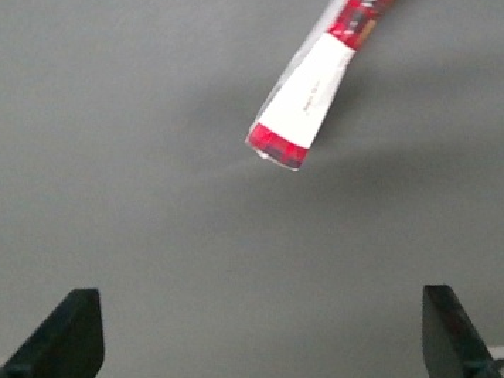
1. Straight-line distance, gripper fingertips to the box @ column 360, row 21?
8.8 in
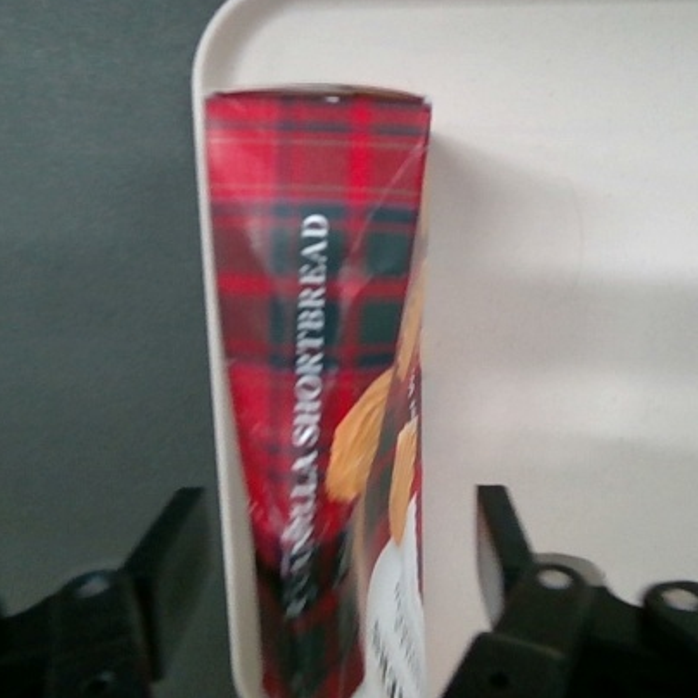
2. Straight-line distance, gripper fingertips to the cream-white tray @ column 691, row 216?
5.9 in
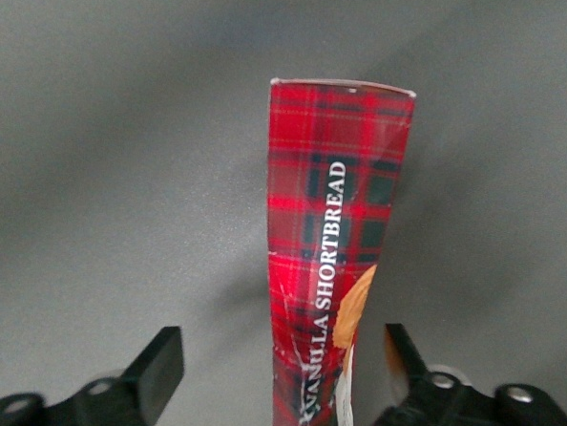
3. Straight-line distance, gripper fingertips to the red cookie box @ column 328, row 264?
2.9 in
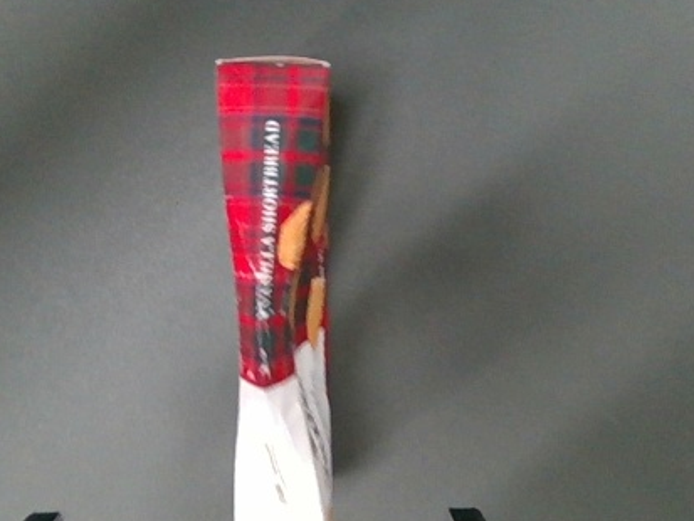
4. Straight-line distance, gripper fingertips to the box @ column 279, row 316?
3.8 in
